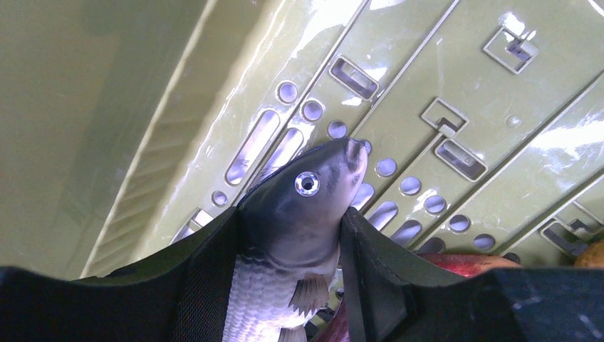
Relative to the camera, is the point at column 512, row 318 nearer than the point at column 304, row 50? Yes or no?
yes
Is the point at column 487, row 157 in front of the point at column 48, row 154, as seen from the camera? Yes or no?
yes
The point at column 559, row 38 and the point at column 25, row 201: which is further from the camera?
the point at column 25, row 201
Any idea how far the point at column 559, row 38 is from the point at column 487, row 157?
2.1 in
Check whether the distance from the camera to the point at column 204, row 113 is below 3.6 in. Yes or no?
no
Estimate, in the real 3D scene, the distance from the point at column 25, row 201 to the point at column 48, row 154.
2.2 in
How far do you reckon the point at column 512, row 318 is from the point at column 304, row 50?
5.6 in
